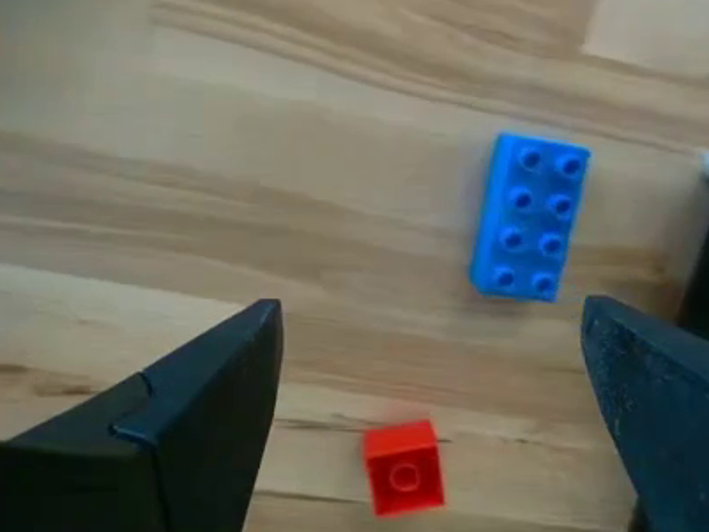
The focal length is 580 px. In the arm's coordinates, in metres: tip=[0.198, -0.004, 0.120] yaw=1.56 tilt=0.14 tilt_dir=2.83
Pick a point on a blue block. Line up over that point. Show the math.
Blue block: pixel (531, 216)
Where the gripper would land: (395, 192)
Error right in the picture ≈ 0.054 m
Error up in the picture ≈ -0.006 m
Picture right, in the arm's axes = (cos(yaw), sin(yaw)) = (cos(1.56), sin(1.56)) = (0.011, 1.000)
Picture up, in the arm's axes = (-sin(yaw), cos(yaw)) = (-1.000, 0.011)
Move = error right · picture right + error up · picture up = 0.054 · (0.011, 1.000) + (-0.006) · (-1.000, 0.011) = (0.007, 0.054) m
Goal = tip + move = (0.198, -0.004) + (0.007, 0.054) = (0.205, 0.050) m
Length of the move = √(0.007² + 0.054²) = 0.054 m
Lined up before moving (within 0.02 m)? 0.054 ≥ 0.02, so no
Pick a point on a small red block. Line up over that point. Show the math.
Small red block: pixel (402, 469)
Where the gripper would land: (395, 192)
Error right in the picture ≈ 0.003 m
Error up in the picture ≈ -0.117 m
Picture right, in the arm's axes = (cos(yaw), sin(yaw)) = (cos(1.56), sin(1.56)) = (0.011, 1.000)
Picture up, in the arm's axes = (-sin(yaw), cos(yaw)) = (-1.000, 0.011)
Move = error right · picture right + error up · picture up = 0.003 · (0.011, 1.000) + (-0.117) · (-1.000, 0.011) = (0.117, 0.002) m
Goal = tip + move = (0.198, -0.004) + (0.117, 0.002) = (0.315, -0.002) m
Length of the move = √(0.117² + 0.002²) = 0.117 m
Lined up before moving (within 0.02 m)? 0.117 ≥ 0.02, so no
